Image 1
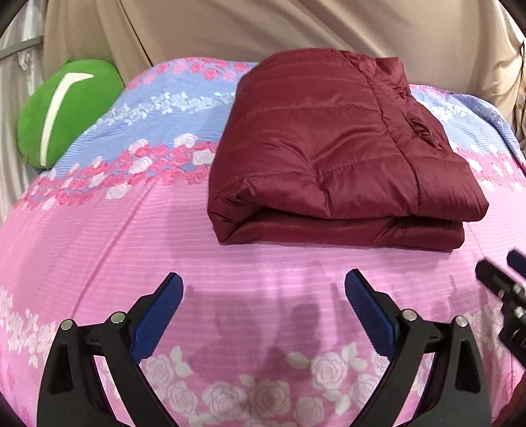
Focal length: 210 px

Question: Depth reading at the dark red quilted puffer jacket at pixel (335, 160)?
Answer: About 13.0 centimetres.

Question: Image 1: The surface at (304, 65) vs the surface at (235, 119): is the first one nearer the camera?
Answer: no

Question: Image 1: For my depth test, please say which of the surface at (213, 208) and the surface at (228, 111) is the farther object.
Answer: The surface at (228, 111), by depth.

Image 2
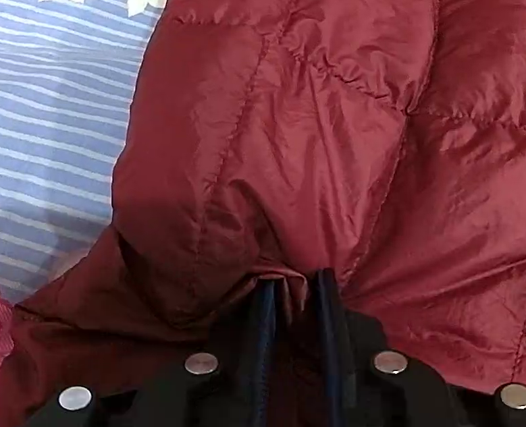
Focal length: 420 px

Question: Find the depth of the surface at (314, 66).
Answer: 12.6 centimetres or so.

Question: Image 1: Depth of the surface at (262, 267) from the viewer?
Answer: It's about 14.7 centimetres away.

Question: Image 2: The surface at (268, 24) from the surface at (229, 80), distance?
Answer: roughly 2.7 centimetres

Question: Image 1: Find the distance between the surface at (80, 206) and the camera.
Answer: It's about 21.1 centimetres away.

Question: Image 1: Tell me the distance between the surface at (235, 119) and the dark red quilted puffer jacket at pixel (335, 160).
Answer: It's about 9.3 centimetres.

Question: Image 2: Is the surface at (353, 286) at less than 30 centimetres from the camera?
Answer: yes

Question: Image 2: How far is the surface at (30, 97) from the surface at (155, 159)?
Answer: I get 6.6 centimetres.

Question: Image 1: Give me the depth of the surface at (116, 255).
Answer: Somewhere near 15.5 centimetres.

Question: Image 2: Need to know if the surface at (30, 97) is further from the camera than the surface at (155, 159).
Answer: yes

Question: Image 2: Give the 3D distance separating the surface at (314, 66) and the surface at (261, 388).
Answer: It's about 9.5 centimetres.

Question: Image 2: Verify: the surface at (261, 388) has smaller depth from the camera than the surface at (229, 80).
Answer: yes

